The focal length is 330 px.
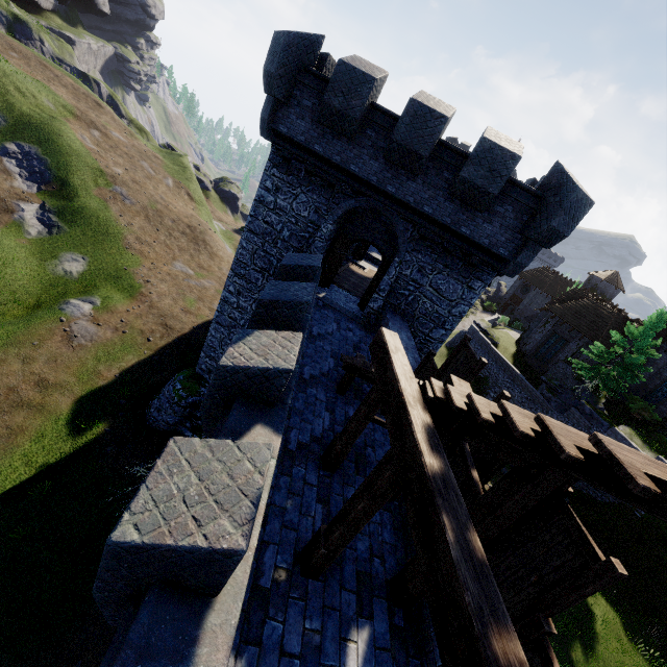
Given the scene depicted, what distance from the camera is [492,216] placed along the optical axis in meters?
11.2

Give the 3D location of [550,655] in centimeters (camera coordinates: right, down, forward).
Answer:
(240, 355, 368)

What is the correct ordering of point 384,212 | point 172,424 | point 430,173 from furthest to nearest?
point 172,424, point 384,212, point 430,173

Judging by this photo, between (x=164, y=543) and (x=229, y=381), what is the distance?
118 inches

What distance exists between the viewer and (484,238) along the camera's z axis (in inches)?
453

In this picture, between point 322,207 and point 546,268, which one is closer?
point 322,207

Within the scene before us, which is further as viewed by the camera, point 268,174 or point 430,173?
point 268,174

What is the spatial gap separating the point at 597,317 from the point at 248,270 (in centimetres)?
3532

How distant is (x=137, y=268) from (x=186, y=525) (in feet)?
94.8

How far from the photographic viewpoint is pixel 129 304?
2362 centimetres

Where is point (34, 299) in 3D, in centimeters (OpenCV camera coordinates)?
(-1954, -222, 2183)

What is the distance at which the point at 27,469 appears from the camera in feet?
46.6

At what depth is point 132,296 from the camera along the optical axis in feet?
80.3

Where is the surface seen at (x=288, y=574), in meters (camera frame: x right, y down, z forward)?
(-0.69, 3.66, 5.06)

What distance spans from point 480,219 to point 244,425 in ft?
33.5

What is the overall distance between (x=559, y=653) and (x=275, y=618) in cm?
2045

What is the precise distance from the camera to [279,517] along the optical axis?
5.69 metres

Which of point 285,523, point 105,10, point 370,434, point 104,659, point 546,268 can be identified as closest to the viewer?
point 104,659

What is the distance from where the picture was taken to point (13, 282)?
21500 mm

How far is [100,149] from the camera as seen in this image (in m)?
34.4

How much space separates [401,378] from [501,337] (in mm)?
43937

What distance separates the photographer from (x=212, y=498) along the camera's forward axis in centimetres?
357

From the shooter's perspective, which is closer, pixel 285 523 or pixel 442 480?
pixel 442 480
